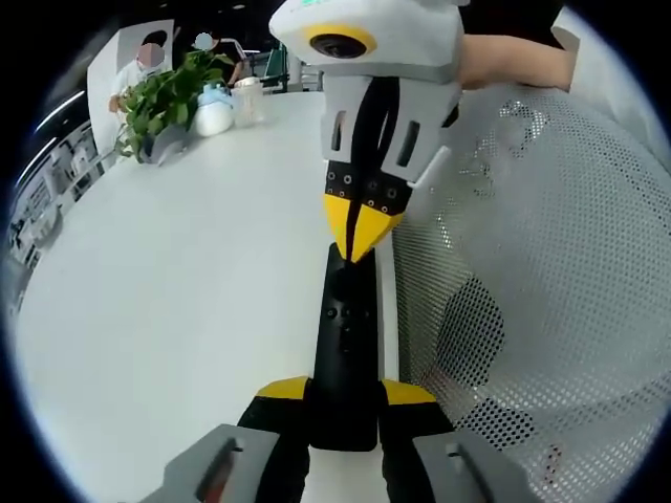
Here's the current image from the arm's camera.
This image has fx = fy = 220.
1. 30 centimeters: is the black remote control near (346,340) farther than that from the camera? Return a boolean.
false
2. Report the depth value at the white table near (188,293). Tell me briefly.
15.5 centimeters.
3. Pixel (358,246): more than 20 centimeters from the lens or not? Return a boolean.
false
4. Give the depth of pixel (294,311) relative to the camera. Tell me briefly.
15.5 centimeters from the camera.
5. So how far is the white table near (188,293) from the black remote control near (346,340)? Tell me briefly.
Straight line: 14.0 centimeters.
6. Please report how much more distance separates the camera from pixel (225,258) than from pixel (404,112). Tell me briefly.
Pixel (225,258) sits 8.9 centimeters further back.
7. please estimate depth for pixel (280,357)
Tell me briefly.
Approximately 13.3 centimeters.
